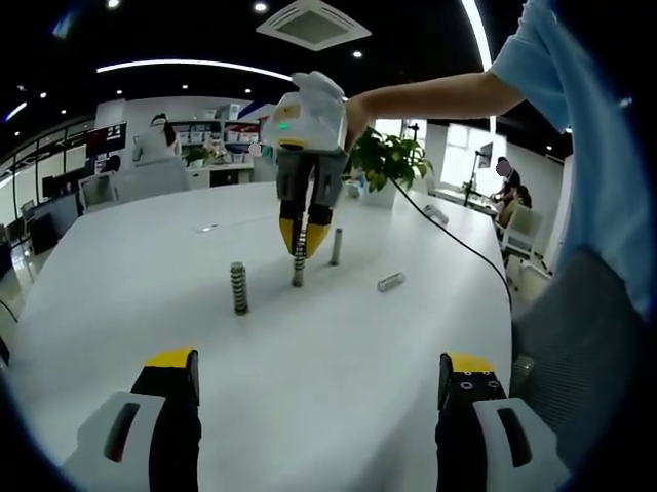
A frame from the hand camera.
Find the distance between the spot at (215, 400) and the camera.
1: 12.2 cm
2: 26.5 cm
3: 5.6 cm
1

For this photo, is the spot at (385, 395) or the spot at (209, 214) closer to the camera?
1: the spot at (385, 395)
2: the spot at (209, 214)
1

How far from the camera would you say the spot at (179, 235) is?
1: 69.7 cm
2: 12.1 cm
3: 21.7 cm
4: 38.9 cm
4

Work out how far the spot at (241, 301) is from the camera's viewpoint.
1: 43.7 cm
2: 21.3 cm
2

